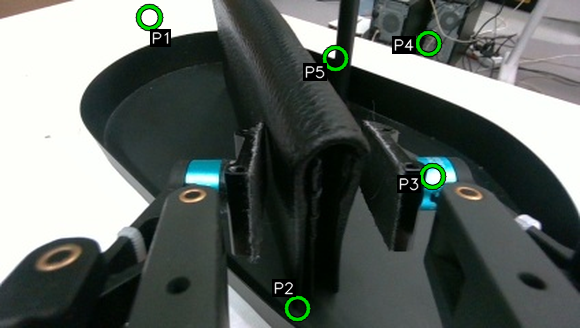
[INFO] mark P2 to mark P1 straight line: 39.7 centimeters.
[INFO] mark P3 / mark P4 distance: 157.8 centimeters.
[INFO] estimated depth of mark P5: 19.6 centimeters.
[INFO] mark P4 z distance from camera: 141.3 centimeters.
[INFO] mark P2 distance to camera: 12.4 centimeters.
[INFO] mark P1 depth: 37.6 centimeters.
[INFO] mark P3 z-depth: 8.4 centimeters.
